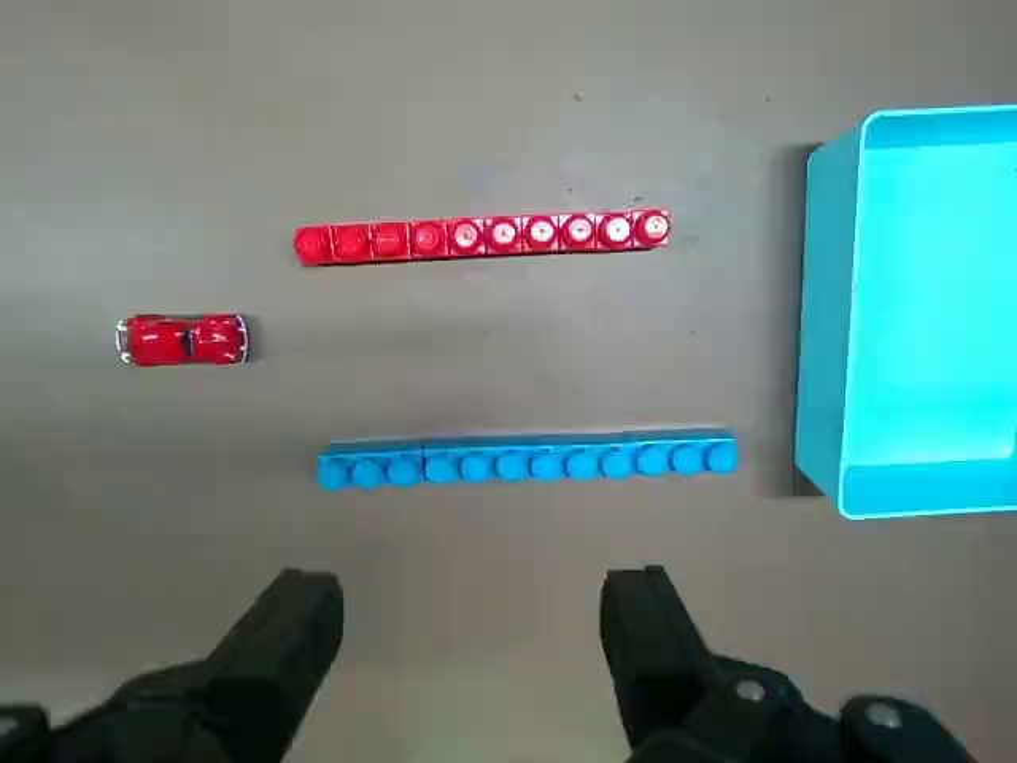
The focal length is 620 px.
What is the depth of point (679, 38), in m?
0.525
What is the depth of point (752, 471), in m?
0.603
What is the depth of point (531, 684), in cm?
64.4
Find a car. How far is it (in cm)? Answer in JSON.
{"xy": [183, 340], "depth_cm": 52.8}
